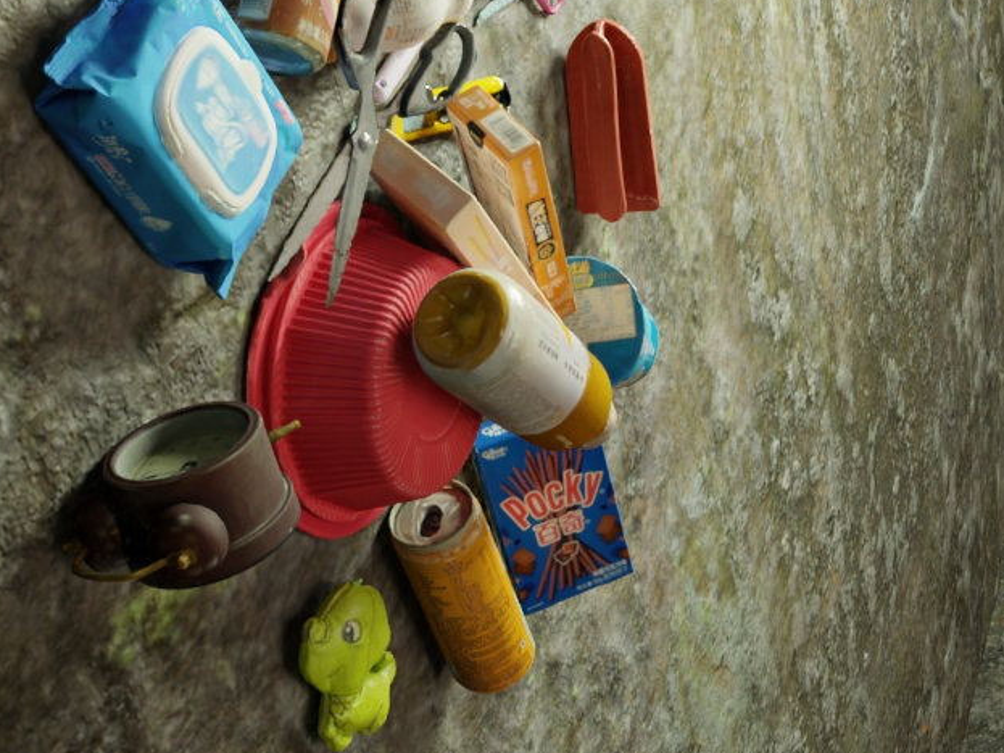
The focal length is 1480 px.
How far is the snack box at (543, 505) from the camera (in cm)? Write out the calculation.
Opposite edges: (486, 421), (544, 609)
Actual size across the view ≈ 13.5 cm
Size in the image = √((544 − 486)² + (609 − 421)²) = 197 px
Depth = focal length × actual size / size in the image = 1480 × 13.5 / 197 = 101.4 cm
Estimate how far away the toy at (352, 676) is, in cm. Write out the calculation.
Opposite edges: (340, 584), (368, 734)
Actual size across the view ≈ 8.7 cm
Size in the image = √((368 − 340)² + (734 − 584)²) = 153 px
Depth = focal length × actual size / size in the image = 1480 × 8.7 / 153 = 84.2 cm
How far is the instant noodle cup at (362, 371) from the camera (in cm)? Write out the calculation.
Opposite edges: (332, 202), (332, 538)
Actual size across the view ≈ 18.9 cm
Size in the image = 538 − 202 = 336 px
Depth = focal length × actual size / size in the image = 1480 × 18.9 / 336 = 83.2 cm
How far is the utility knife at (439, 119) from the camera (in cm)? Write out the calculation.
Opposite edges: (395, 135), (507, 84)
Actual size across the view ≈ 7.5 cm
Size in the image = √((507 − 395)² + (135 − 84)²) = 123 px
Depth = focal length × actual size / size in the image = 1480 × 7.5 / 123 = 90.2 cm
